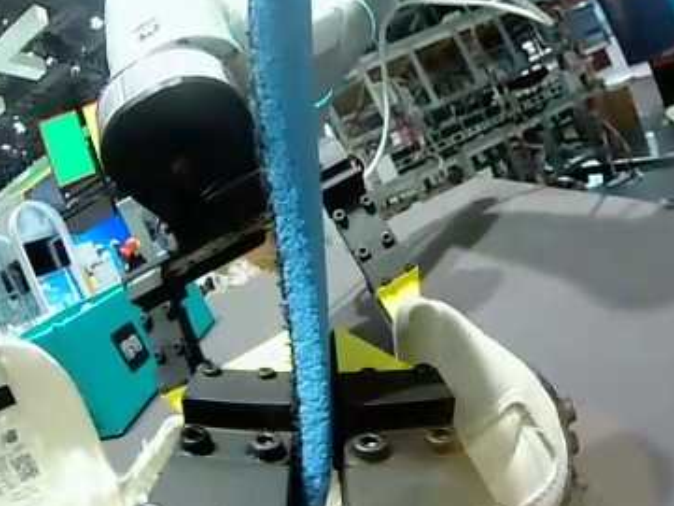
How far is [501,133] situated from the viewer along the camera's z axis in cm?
213.3

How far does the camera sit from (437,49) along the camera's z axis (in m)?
2.155

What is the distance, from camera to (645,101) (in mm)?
3243

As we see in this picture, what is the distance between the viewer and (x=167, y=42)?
0.616 feet

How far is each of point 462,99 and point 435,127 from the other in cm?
24.5

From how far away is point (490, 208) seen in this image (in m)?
0.601

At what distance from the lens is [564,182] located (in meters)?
2.380

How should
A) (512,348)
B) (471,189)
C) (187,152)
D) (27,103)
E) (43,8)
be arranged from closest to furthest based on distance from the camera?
(187,152) < (512,348) < (471,189) < (43,8) < (27,103)

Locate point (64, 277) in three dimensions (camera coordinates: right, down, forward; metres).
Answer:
(-4.223, 0.559, 5.127)

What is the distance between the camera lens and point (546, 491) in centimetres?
8.4

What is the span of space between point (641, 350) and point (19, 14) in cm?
694.2

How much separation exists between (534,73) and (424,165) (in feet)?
3.584

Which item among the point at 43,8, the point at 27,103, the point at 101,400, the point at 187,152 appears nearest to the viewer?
the point at 187,152

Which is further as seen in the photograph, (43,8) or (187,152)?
(43,8)

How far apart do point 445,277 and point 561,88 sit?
2556mm

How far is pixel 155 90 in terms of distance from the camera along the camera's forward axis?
0.125m

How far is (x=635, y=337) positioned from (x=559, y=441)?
0.478 ft

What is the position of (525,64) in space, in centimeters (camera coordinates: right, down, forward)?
(132.0, -125.1, 227.8)

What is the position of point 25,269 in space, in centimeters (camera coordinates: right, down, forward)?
(-440.7, 45.7, 435.9)

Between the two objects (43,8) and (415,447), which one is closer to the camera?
(415,447)

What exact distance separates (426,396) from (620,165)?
300.1cm

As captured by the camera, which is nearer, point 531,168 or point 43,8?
point 531,168

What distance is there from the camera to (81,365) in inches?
13.99
